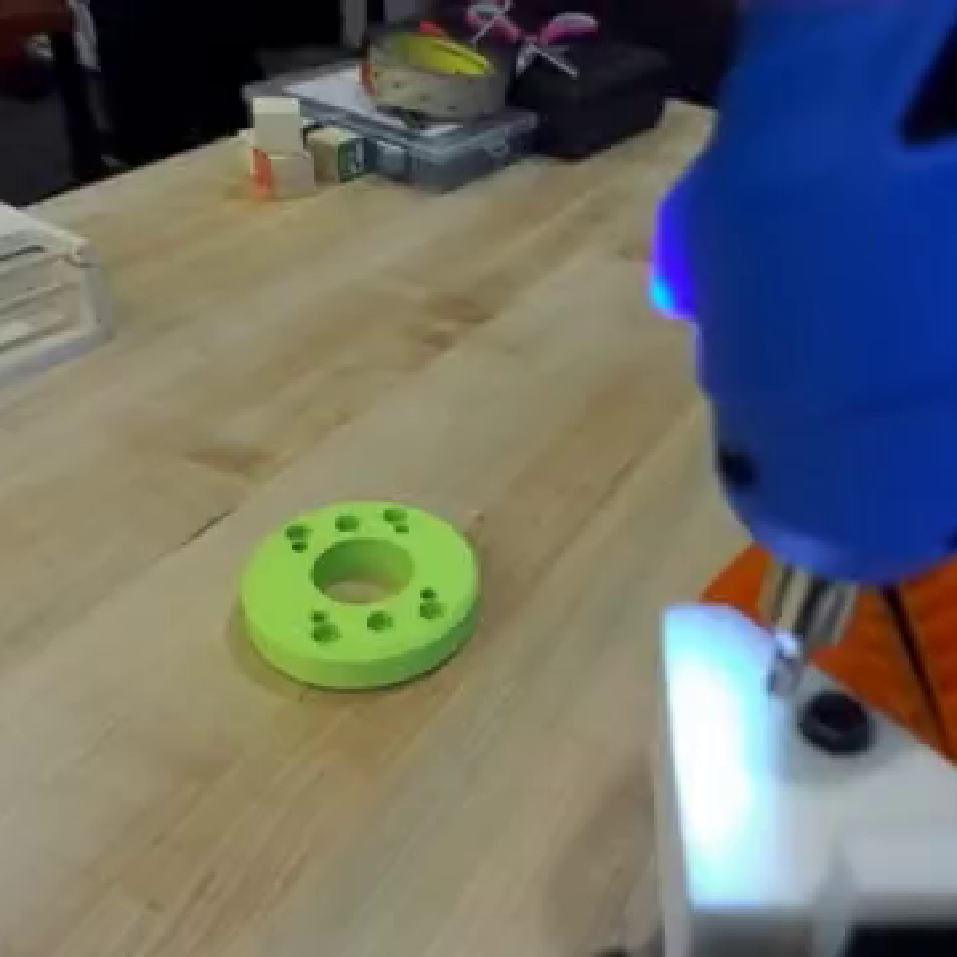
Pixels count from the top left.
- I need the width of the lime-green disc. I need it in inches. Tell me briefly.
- Around 3.4 inches, I'd say.
